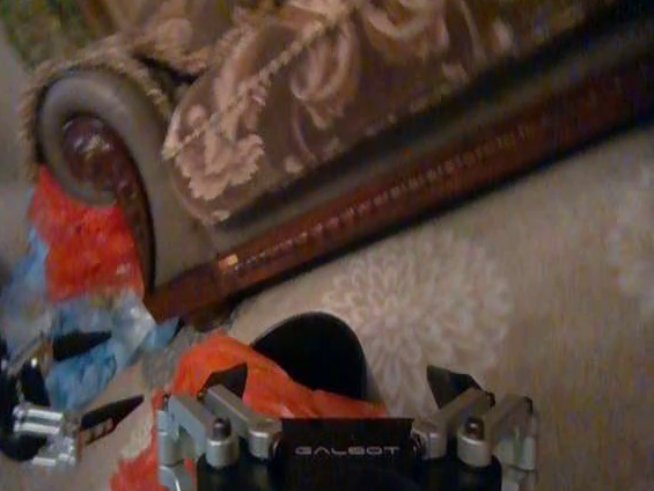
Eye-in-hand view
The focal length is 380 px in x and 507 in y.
(1) How much distance lies between point (166, 132) and the trash bin seen at (315, 350), point to point?
[A] 105.3 centimetres [B] 59.1 centimetres
Solution: B
(2) Distance from point (149, 19) to point (328, 1)?
[A] 21.1 centimetres [B] 43.1 centimetres [C] 87.9 centimetres
Solution: B
(3) At what distance from the camera does the trash bin seen at (315, 350) appear?
[A] 225.3 centimetres [B] 135.5 centimetres [C] 49.0 centimetres [D] 81.5 centimetres
Solution: C
(4) Distance of point (149, 19) from the lens?
[A] 229.8 centimetres [B] 137.3 centimetres [C] 384.6 centimetres [D] 82.0 centimetres
Solution: D
(5) Say the depth of point (120, 313).
[A] 59.2 centimetres [B] 390.8 centimetres [C] 111.0 centimetres [D] 208.3 centimetres
Solution: C
(6) As seen in the photo, which lies farther from the camera: point (339, 225) or point (624, 319)?
[A] point (339, 225) [B] point (624, 319)
Solution: A
